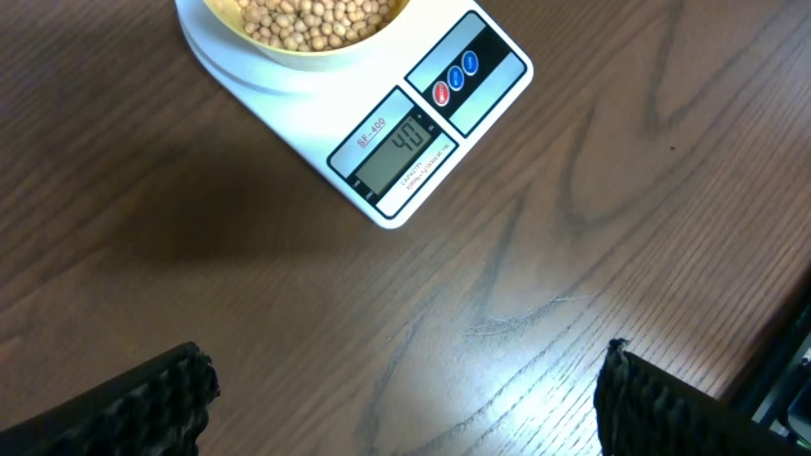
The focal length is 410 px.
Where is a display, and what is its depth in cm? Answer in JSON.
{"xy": [407, 143], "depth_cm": 26.2}
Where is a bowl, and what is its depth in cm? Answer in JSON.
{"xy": [325, 61], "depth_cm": 22.3}
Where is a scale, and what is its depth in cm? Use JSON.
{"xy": [384, 119], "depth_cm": 26.0}
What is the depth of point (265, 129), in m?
0.27
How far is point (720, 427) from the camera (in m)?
0.06
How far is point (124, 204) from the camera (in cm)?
26.2
